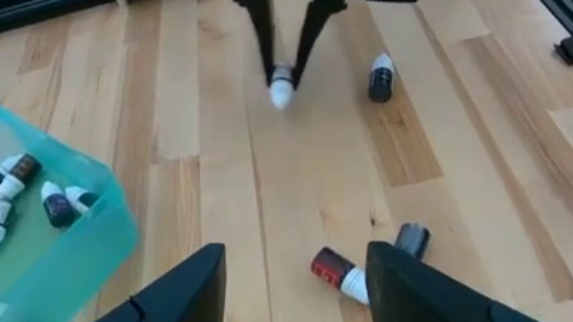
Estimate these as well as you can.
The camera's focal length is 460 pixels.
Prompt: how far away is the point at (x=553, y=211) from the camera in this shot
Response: 300 millimeters.

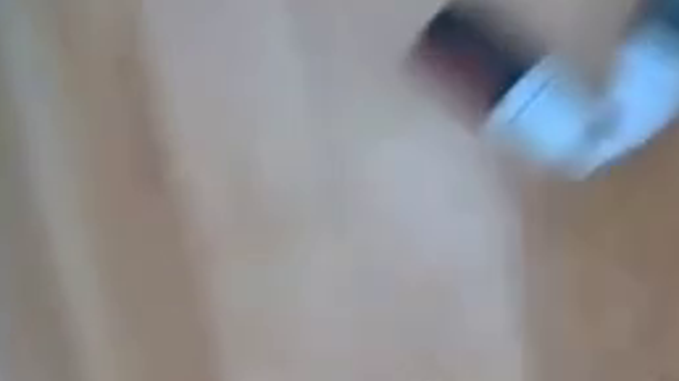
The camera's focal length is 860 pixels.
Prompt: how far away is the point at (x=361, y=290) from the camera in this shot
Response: 223 millimeters.

